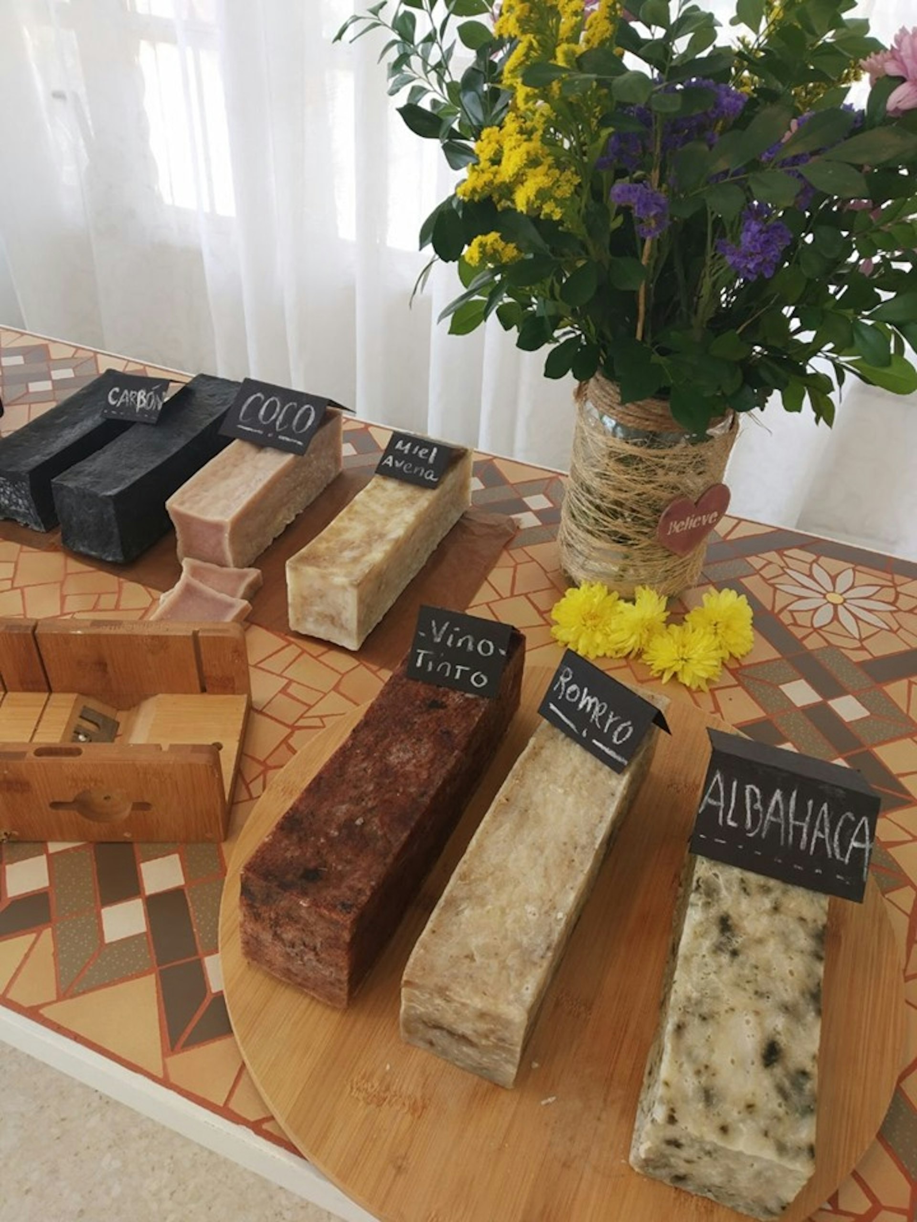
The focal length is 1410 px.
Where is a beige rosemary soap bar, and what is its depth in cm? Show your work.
Pixel: (514, 906)
Endpoints: (443, 1055), (651, 727)
Apparent size = √((651 - 443)² + (1055 - 727)²) = 388 px
True size ≈ 19.1 cm
Distance = focal length × true size / apparent size = 1410 × 19.1 / 388 = 69.4 cm
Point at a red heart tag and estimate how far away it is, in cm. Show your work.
Pixel: (691, 520)
Endpoints: (662, 544), (728, 489)
Apparent size = √((728 - 662)² + (544 - 489)²) = 86 px
True size ≈ 5.5 cm
Distance = focal length × true size / apparent size = 1410 × 5.5 / 86 = 90.2 cm
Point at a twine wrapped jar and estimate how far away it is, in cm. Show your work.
Pixel: (634, 490)
Endpoints: (619, 593), (648, 400)
Apparent size = √((648 - 619)² + (593 - 400)²) = 195 px
True size ≈ 12.2 cm
Distance = focal length × true size / apparent size = 1410 × 12.2 / 195 = 88.2 cm
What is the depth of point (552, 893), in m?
0.700
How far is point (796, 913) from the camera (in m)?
0.699
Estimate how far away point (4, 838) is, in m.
0.788
